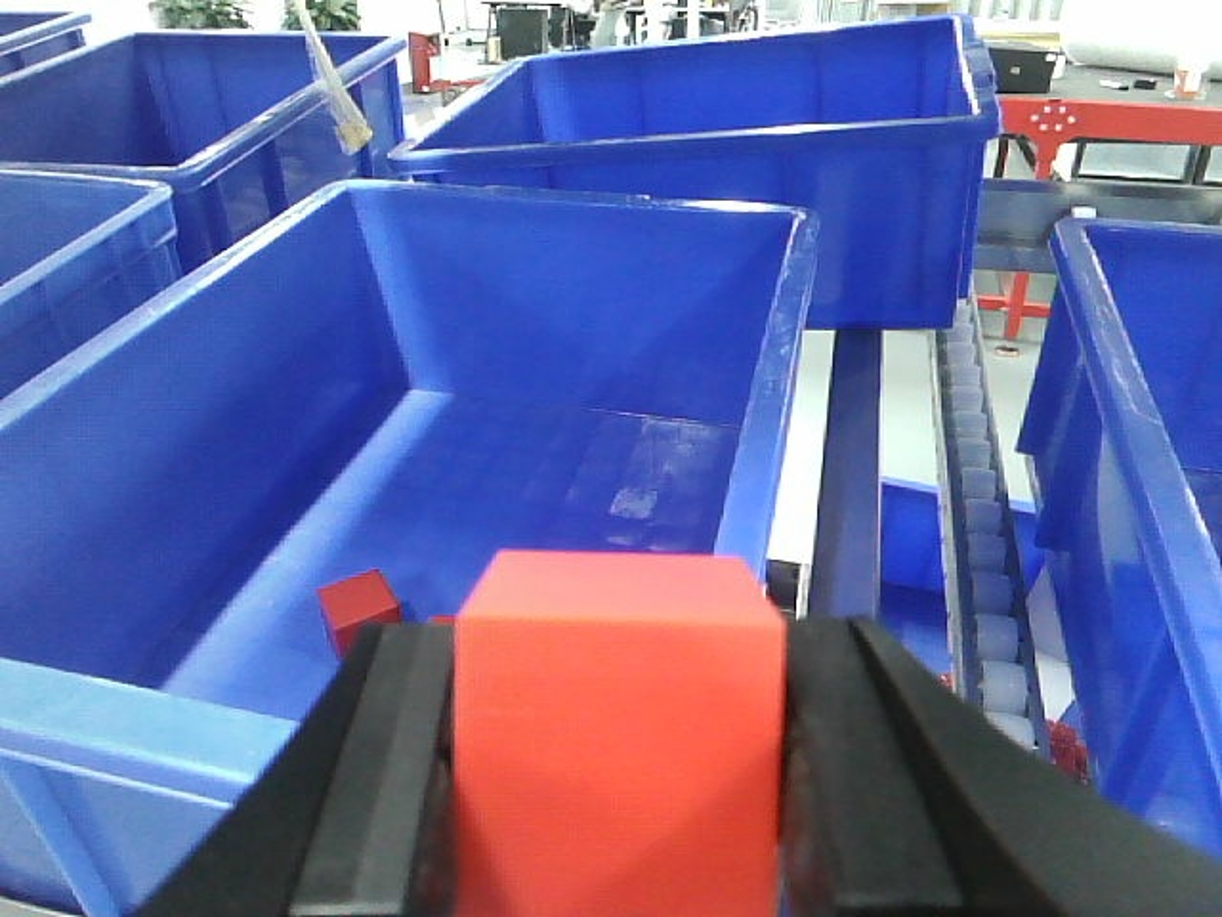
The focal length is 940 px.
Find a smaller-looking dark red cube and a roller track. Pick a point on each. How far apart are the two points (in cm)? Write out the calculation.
Smaller-looking dark red cube: pixel (358, 608), depth ≈ 50.8 cm
Roller track: pixel (995, 575), depth ≈ 57.7 cm
Gap in the image plane ≈ 36.9 cm
Depth gap = 57.7 − 50.8 = 6.9 cm
Total distance = √(gap in the image plane² + depth gap²) = √(36.9² + 6.9²) = 37.5 cm
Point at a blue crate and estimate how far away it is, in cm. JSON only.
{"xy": [573, 383], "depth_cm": 71.3}
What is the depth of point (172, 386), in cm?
51.9
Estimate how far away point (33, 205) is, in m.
0.723
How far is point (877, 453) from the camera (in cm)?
63.4
